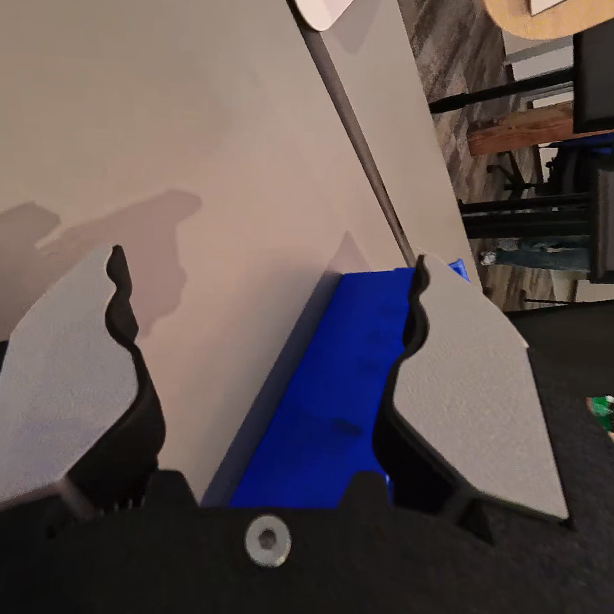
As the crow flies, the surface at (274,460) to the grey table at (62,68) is 259 millimetres.
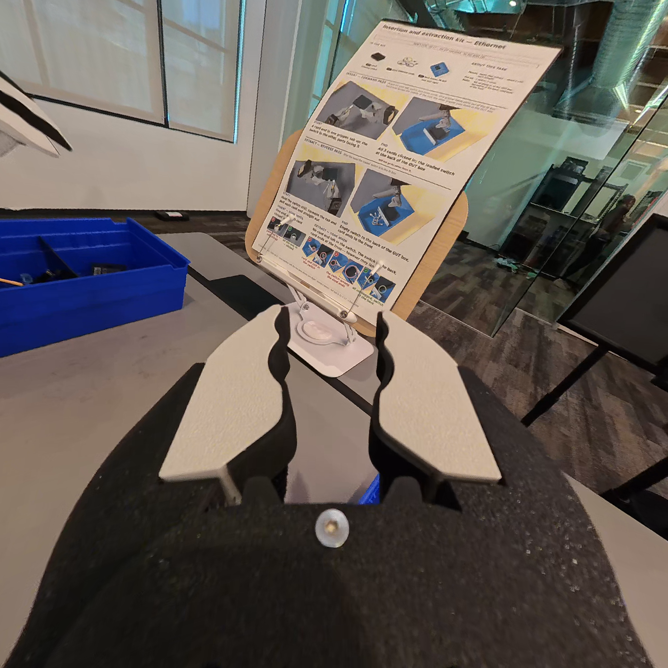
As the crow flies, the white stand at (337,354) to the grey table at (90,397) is 379 millimetres.
